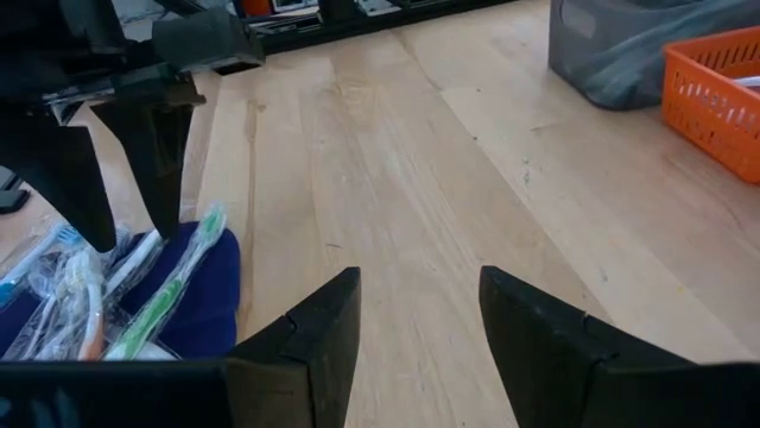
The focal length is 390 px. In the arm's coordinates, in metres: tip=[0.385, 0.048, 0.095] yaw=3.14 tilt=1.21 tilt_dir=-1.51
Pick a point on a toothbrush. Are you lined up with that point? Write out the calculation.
Toothbrush: at (125, 350)
Spot straight below the gripper: (442, 417)
Offset right in the picture: about -0.157 m
Offset up in the picture: about 0.032 m
Picture right, in the arm's axes = (cos(yaw), sin(yaw)) = (cos(3.14), sin(3.14)) = (-1.000, 0.002)
Picture up, in the arm's axes = (-sin(yaw), cos(yaw)) = (-0.002, -1.000)
Move = offset right * picture right + offset up * picture up = -0.157 * (-1.000, 0.002) + 0.032 * (-0.002, -1.000) = (0.157, -0.032) m
Target = tip + move = (0.385, 0.048) + (0.157, -0.032) = (0.542, 0.016) m
Distance to move = sqrt(0.157^2 + (-0.032)^2) = 0.160 m
Lined up (within 0.02 m)? 0.160 >= 0.02, so no
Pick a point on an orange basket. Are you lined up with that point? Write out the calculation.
Orange basket: at (710, 107)
Spot straight below the gripper: (442, 417)
Offset right in the picture: about 0.200 m
Offset up in the picture: about 0.167 m
Picture right, in the arm's axes = (cos(yaw), sin(yaw)) = (cos(3.14), sin(3.14)) = (-1.000, 0.002)
Picture up, in the arm's axes = (-sin(yaw), cos(yaw)) = (-0.002, -1.000)
Move = offset right * picture right + offset up * picture up = 0.200 * (-1.000, 0.002) + 0.167 * (-0.002, -1.000) = (-0.200, -0.167) m
Target = tip + move = (0.385, 0.048) + (-0.200, -0.167) = (0.185, -0.119) m
Distance to move = sqrt((-0.200)^2 + (-0.167)^2) = 0.261 m
Lined up (within 0.02 m)? 0.261 >= 0.02, so no
